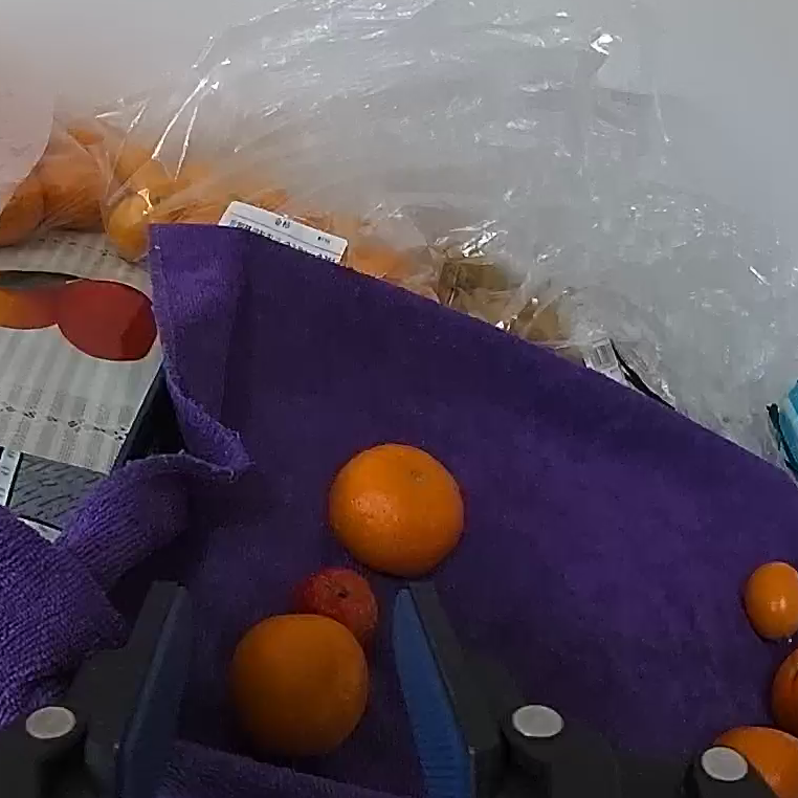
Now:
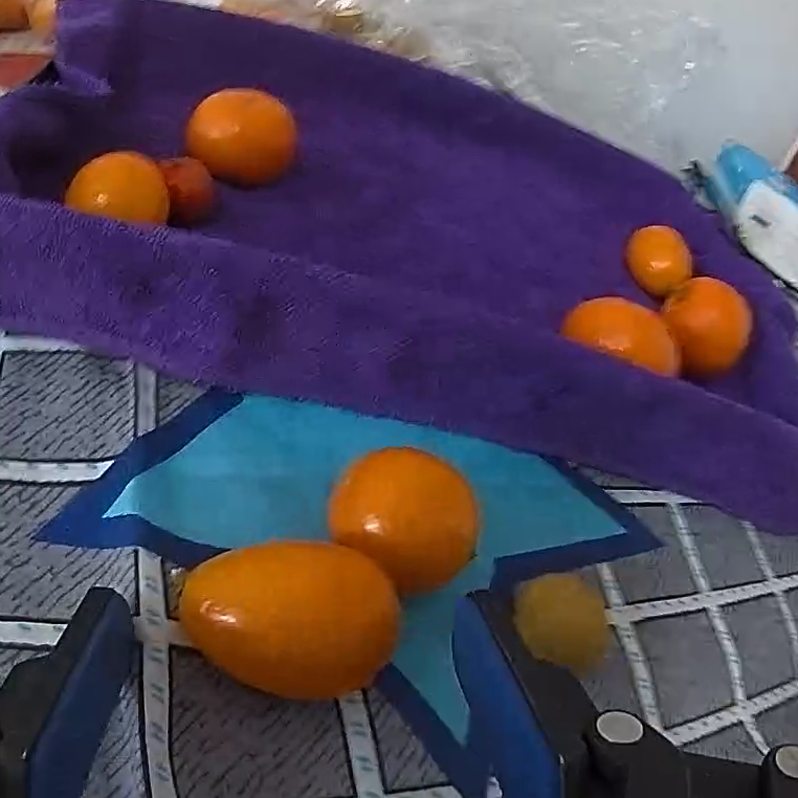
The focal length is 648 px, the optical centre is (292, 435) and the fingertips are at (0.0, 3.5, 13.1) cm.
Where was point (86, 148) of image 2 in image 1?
[211, 538]
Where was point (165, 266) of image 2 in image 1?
out of view
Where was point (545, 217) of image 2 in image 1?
[674, 551]
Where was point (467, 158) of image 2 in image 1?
[600, 479]
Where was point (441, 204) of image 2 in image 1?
[587, 566]
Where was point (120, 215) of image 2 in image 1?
[301, 736]
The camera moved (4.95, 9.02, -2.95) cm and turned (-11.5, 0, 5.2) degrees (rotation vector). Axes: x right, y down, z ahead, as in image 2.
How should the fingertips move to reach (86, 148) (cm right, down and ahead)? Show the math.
Same point in image 1: (211, 538)
Lens distortion: too large to triangulate
Estimated depth ≈ 20.2 cm
Right of the camera ≈ -7.2 cm
Down from the camera ≈ -10.0 cm
Offset = (right, down, depth) − fingertips = (-7.2, -10.0, 20.2) − (0.0, 3.5, 13.1) = (-7.2, -13.5, 7.1) cm
Between the fingers? no
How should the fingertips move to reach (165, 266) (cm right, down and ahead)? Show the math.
Same point in image 1: out of view, so can't triangulate
Estimated depth ≈ 14.5 cm
Right of the camera = (x − centre x) × depth / focal length = (165 − 292) × 14.5 / 648 = -2.8 cm
Down from the camera = (y − centre y) × depth / focal length = (266 − 435) × 14.5 / 648 = -3.8 cm
Offset = (right, down, depth) − fingertips = (-2.8, -3.8, 14.5) − (0.0, 3.5, 13.1) = (-2.8, -7.3, 1.4) cm
Between the fingers? no
